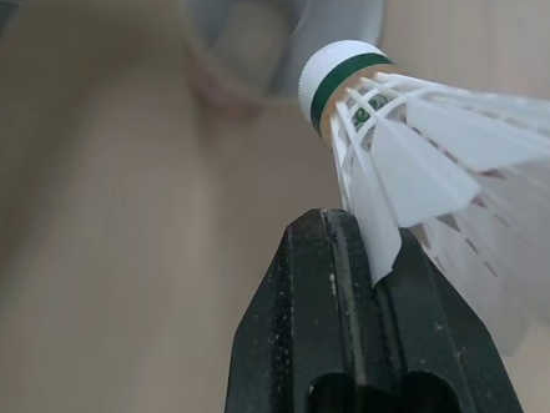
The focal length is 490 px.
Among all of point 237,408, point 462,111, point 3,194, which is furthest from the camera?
point 3,194

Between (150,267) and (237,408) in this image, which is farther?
(150,267)

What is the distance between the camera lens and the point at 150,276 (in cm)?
21.0

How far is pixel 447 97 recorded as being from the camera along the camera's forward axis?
0.089 meters

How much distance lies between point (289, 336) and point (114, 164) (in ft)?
0.616

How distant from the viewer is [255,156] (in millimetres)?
258

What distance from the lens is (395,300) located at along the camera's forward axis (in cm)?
6.4

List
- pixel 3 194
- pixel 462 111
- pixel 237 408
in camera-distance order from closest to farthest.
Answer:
pixel 237 408, pixel 462 111, pixel 3 194

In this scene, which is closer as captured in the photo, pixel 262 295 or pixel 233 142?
pixel 262 295

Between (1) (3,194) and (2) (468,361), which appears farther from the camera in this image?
(1) (3,194)

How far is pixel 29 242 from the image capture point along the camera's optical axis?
0.201 meters

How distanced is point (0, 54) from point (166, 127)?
0.281 feet

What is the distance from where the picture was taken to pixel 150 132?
0.243 m

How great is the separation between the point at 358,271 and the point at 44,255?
0.167 m

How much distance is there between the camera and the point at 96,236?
0.211 m

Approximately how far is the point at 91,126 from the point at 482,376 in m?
0.216

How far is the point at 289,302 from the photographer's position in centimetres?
6.5

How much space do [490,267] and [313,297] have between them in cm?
5.2

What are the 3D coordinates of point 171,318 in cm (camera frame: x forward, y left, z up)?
(20.4, 4.2, -4.6)

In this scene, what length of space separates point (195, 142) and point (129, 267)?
0.241 ft

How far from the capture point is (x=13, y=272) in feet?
0.635

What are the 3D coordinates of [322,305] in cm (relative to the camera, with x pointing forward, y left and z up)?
(6.4, -0.6, -1.3)

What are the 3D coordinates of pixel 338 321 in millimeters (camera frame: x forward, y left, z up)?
(62, -8, -14)
